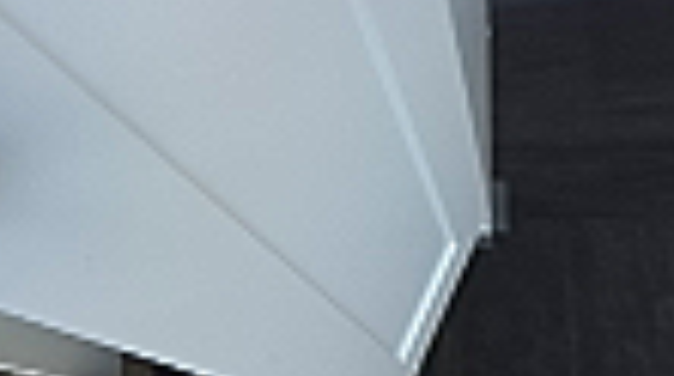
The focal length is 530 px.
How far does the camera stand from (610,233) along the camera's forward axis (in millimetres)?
939

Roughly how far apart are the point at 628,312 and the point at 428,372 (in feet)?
1.06

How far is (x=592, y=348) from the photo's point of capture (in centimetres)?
89.2

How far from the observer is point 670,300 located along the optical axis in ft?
2.88

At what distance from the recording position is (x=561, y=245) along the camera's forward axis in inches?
37.59

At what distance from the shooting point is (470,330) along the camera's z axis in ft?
3.12

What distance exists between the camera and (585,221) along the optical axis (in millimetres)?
958

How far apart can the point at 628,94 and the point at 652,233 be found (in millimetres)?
264

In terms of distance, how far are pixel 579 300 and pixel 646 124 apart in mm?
326

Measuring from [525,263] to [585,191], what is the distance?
0.530 feet

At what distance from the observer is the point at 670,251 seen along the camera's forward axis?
35.38 inches

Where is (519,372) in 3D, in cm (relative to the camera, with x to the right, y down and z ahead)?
(28.7, 29.7, 90.5)

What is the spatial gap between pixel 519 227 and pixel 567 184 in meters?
0.11

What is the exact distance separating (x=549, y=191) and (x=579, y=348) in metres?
0.27

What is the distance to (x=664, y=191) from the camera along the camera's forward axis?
936mm

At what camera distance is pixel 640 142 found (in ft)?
3.20

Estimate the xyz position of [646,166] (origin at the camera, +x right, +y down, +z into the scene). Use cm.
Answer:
(50.5, -3.6, 95.8)

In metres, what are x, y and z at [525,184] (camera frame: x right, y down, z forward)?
(0.332, -0.006, 1.009)
